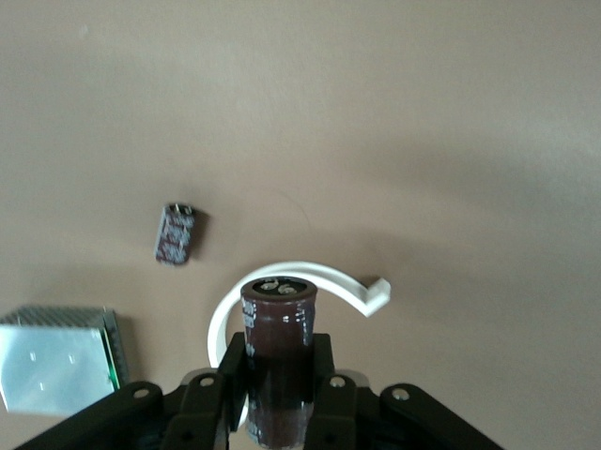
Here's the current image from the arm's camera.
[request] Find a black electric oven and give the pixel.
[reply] no black electric oven in view
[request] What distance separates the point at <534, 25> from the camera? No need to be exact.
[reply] about 24 cm
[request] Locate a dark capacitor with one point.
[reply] <279, 362>
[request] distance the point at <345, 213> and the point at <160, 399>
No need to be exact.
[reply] about 21 cm
